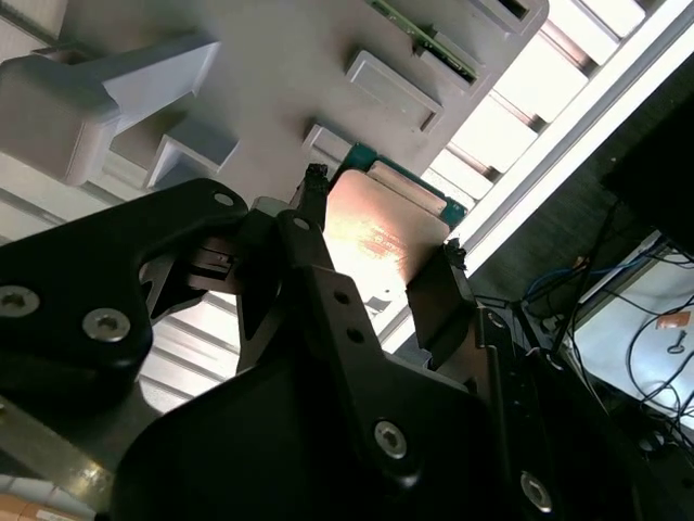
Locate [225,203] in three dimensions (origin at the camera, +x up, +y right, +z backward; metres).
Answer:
(0.013, -0.029, -0.105)

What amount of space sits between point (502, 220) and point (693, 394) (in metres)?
1.599

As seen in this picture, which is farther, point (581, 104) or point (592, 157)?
point (592, 157)

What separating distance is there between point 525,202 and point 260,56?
0.631ft

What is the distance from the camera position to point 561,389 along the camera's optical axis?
0.099 meters

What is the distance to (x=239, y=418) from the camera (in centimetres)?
6.4

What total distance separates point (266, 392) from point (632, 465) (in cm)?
7.4

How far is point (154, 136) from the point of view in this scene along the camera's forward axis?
0.267 metres

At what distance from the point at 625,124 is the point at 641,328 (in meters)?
0.596

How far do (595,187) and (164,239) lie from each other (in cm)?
131.9

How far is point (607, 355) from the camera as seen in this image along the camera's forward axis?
1320 mm

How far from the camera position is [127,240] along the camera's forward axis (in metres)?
0.080

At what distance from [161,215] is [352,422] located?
0.059 metres

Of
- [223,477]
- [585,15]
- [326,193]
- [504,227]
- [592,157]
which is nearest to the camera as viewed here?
[223,477]

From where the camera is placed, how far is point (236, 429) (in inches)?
2.44

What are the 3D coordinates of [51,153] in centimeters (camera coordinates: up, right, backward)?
(3.1, -8.8, -12.8)

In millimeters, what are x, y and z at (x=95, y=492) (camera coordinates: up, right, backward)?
(-32, -34, -57)

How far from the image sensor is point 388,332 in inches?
14.08

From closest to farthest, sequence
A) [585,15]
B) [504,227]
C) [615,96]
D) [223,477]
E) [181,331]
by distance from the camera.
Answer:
1. [223,477]
2. [585,15]
3. [615,96]
4. [504,227]
5. [181,331]

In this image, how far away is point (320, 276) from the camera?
8.9 centimetres

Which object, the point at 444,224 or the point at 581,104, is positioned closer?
the point at 444,224

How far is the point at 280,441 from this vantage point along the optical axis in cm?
6.3

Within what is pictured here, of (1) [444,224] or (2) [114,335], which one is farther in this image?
(1) [444,224]
